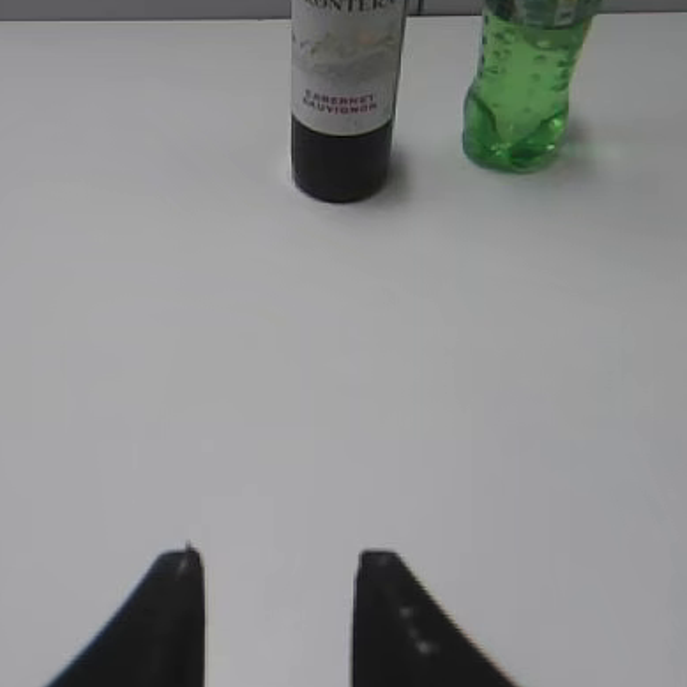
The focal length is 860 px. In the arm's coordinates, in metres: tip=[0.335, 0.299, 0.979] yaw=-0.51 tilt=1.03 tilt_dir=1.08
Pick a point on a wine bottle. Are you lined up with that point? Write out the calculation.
Wine bottle: at (345, 85)
Where the gripper would land if lowered vertically: below the image
Offset right in the image ≈ 0.036 m
Offset up in the image ≈ 0.398 m
Image right, in the arm's axes = (cos(yaw), sin(yaw)) = (cos(-0.51), sin(-0.51)) = (0.873, -0.488)
Image up, in the arm's axes = (-sin(yaw), cos(yaw)) = (0.488, 0.873)
Move = offset right · image right + offset up · image up = 0.036 · (0.873, -0.488) + 0.398 · (0.488, 0.873) = (0.226, 0.330) m
Goal = tip + move = (0.335, 0.299) + (0.226, 0.330) = (0.561, 0.629) m
Distance to move = √(0.226² + 0.330²) = 0.400 m
Lined up (within 0.02 m)? 0.400 ≥ 0.02, so no
